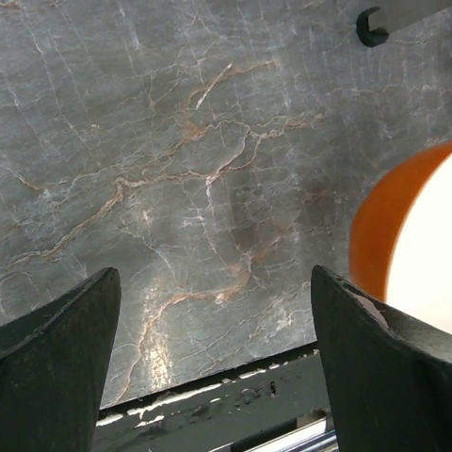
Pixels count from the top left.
Does the orange bowl located at (449,249) fall inside the left half of the frame?
1: no 2: yes

1

If one sentence says the orange bowl located at (449,249) is not left of centre and another says the orange bowl located at (449,249) is not right of centre, which sentence is correct, the second or the first?
1: the second 2: the first

2

